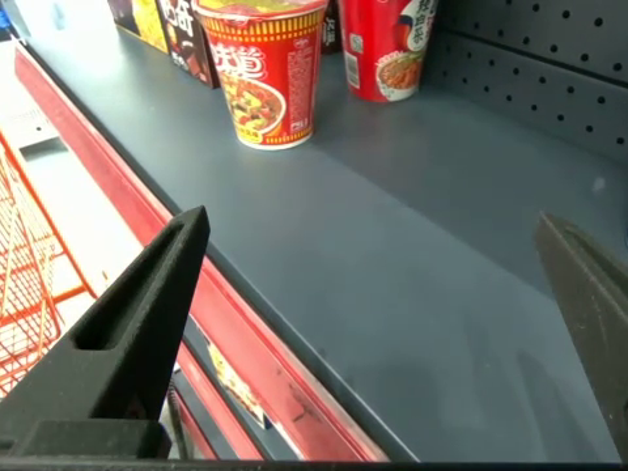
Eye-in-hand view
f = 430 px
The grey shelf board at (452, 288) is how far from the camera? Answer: about 25.2 cm
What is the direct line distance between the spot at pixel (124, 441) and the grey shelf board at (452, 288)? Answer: about 21.9 cm
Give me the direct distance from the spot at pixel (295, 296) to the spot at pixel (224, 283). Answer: about 5.0 cm
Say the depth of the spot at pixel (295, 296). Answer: about 25.8 cm
